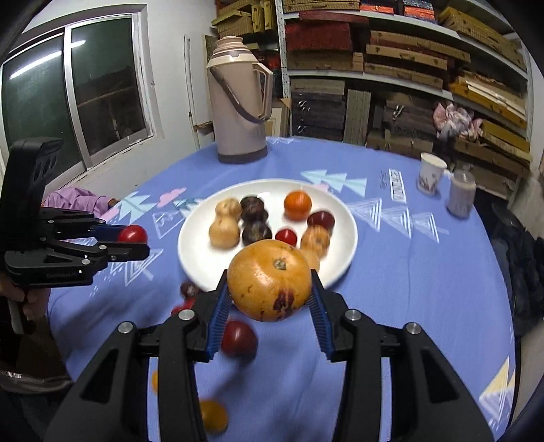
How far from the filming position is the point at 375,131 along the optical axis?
1.28 metres

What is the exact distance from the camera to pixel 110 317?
0.682ft

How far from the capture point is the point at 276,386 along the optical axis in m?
0.15

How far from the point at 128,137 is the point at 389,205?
1.56m

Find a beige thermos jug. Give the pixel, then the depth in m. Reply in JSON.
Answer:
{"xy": [239, 99], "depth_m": 0.470}

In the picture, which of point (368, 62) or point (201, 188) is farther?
point (368, 62)

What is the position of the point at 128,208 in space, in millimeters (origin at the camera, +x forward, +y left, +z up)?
(428, 346, 38)

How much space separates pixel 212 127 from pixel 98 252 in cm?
177.7

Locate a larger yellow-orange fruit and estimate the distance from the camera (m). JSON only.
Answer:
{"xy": [269, 284], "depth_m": 0.093}

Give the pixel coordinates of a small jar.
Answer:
[461,193]

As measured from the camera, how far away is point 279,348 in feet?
0.61

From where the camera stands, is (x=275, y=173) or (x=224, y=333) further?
(x=275, y=173)

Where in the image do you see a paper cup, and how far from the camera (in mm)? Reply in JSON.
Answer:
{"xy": [431, 173], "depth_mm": 362}

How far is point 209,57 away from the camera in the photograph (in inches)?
50.22

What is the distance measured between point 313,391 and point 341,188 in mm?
384

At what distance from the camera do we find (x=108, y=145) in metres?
1.04

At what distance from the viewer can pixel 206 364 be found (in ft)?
0.57

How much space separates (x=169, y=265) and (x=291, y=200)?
214 mm

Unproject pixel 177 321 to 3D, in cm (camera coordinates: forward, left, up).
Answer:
(6.7, 3.4, -3.7)

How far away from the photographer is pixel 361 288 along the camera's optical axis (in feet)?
0.77

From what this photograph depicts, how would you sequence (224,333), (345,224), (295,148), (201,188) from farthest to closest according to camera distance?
(295,148), (201,188), (345,224), (224,333)
